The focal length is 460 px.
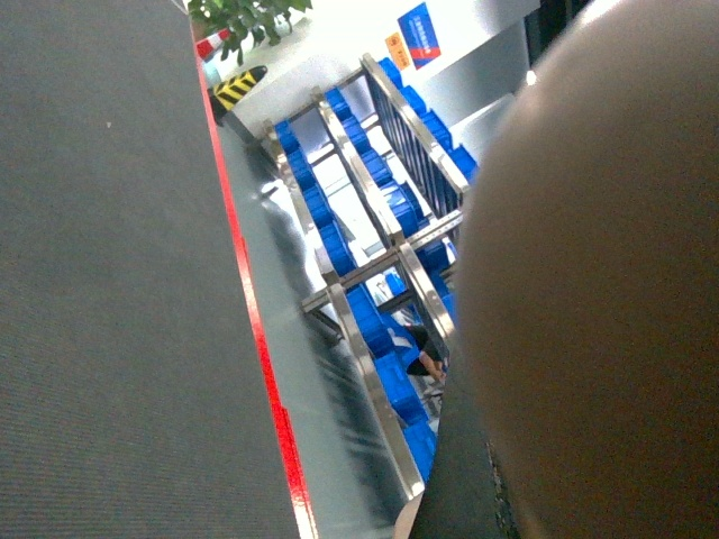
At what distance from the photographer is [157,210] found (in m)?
0.490

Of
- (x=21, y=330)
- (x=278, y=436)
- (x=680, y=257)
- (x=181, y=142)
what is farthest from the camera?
(x=181, y=142)

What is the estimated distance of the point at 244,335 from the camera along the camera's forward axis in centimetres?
51.5

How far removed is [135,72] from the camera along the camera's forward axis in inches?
23.98

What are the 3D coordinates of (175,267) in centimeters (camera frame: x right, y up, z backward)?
(-19.4, 1.1, -45.3)

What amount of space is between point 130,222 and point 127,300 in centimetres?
10.1

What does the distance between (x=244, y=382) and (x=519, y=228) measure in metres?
0.451

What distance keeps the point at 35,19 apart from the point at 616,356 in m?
0.629

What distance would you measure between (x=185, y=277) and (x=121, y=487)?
22.5 centimetres

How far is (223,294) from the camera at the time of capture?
0.522 m

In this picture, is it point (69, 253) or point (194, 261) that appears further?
point (194, 261)

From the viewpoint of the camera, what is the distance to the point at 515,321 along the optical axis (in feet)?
0.167

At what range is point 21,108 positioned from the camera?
14.88 inches

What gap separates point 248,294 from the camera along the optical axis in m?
0.570

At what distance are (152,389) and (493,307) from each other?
0.350 metres

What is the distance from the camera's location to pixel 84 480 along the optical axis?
10.44 inches

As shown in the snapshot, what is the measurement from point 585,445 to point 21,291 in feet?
1.109

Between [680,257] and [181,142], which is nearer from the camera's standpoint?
[680,257]

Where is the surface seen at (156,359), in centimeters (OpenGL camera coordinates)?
(-17.0, -6.5, -36.1)

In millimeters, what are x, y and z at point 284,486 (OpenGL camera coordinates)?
(-82, -200, -435)

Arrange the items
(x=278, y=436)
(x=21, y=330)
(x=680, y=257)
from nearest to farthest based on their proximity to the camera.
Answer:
(x=680, y=257) → (x=21, y=330) → (x=278, y=436)

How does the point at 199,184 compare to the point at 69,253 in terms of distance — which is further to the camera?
the point at 199,184

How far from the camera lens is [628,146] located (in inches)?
1.72
